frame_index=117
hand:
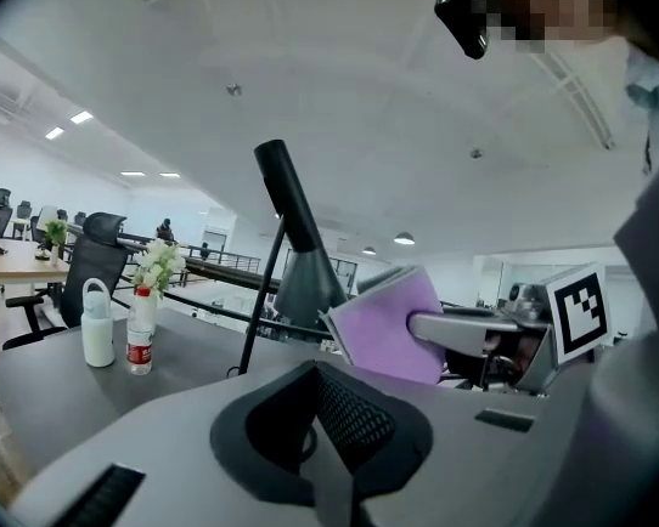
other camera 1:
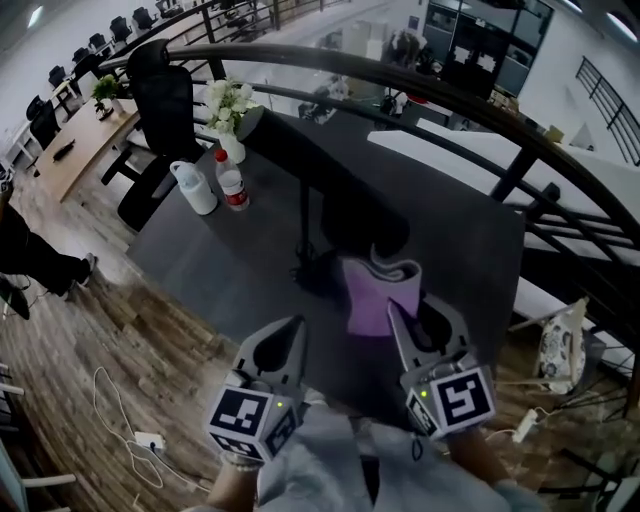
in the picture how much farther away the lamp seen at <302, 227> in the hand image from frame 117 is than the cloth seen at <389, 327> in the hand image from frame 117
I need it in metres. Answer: 0.06 m
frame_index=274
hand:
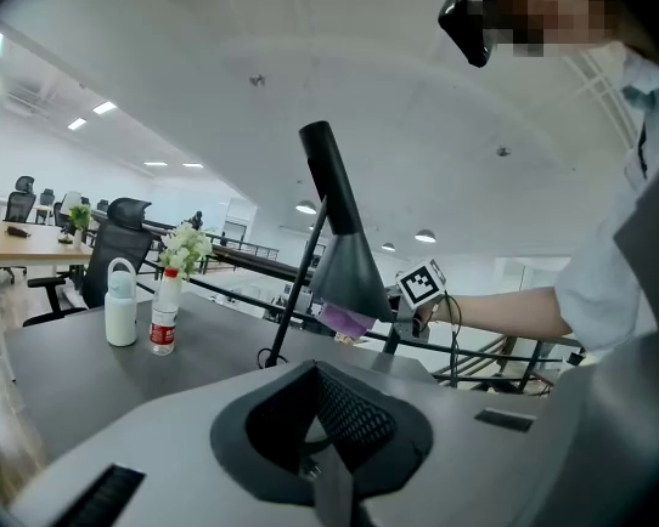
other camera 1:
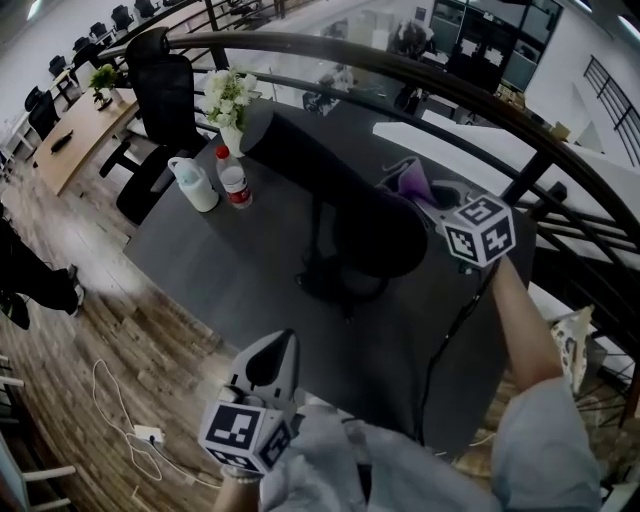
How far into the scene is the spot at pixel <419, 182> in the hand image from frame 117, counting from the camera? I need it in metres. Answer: 3.46 m
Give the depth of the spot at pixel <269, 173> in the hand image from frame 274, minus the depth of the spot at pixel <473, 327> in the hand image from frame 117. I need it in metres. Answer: 3.92 m
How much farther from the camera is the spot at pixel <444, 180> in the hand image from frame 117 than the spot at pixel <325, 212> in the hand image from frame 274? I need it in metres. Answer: 2.92 m
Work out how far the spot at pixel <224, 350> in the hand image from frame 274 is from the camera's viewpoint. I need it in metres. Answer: 0.46 m
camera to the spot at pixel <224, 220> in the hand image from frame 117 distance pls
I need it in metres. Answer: 4.79 m
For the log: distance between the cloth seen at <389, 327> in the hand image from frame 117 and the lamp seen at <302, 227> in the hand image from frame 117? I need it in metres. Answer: 0.16 m
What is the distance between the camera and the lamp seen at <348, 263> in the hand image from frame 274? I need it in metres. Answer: 0.24 m
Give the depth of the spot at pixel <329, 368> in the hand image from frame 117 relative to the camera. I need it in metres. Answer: 0.10 m
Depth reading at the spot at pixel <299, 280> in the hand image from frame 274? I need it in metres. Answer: 0.23 m
